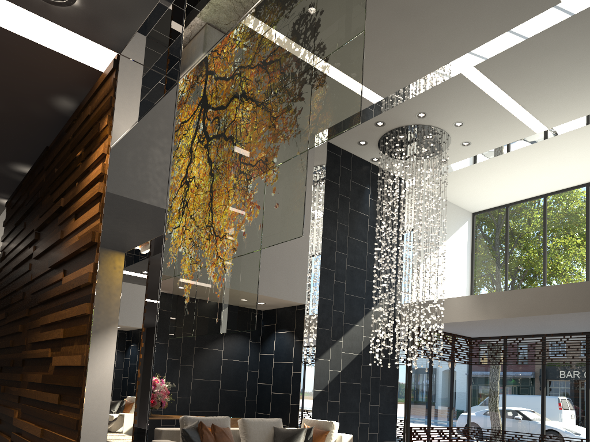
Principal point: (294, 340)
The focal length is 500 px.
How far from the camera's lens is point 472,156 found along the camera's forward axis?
9528 mm

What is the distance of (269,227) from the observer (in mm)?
3397

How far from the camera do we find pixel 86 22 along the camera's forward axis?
2164 millimetres

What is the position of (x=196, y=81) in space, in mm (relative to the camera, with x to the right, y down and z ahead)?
(-907, -2393, 4589)

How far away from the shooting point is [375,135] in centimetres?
896

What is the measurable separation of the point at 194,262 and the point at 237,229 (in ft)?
2.19

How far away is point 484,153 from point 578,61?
8.80 feet

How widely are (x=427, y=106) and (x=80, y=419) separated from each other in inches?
305

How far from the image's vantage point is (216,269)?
3.90 m

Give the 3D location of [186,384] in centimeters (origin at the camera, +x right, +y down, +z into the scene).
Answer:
(-189, 78, 866)

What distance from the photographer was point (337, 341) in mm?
9232

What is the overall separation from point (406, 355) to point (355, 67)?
8.09 meters

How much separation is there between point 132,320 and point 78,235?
0.58 m

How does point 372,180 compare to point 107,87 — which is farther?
point 372,180

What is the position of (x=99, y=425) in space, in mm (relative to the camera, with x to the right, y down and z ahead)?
(-875, 384, 2230)

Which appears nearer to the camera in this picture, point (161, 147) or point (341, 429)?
point (161, 147)

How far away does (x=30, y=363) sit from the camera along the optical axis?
3037 mm

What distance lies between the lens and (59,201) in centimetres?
281

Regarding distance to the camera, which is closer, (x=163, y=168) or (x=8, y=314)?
(x=163, y=168)

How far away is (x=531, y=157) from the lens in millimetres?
9411

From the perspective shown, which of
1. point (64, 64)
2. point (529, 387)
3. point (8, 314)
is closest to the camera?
point (64, 64)

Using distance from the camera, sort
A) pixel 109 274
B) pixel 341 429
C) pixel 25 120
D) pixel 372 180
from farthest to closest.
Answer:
pixel 372 180, pixel 341 429, pixel 25 120, pixel 109 274

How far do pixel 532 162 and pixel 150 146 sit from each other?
364 inches
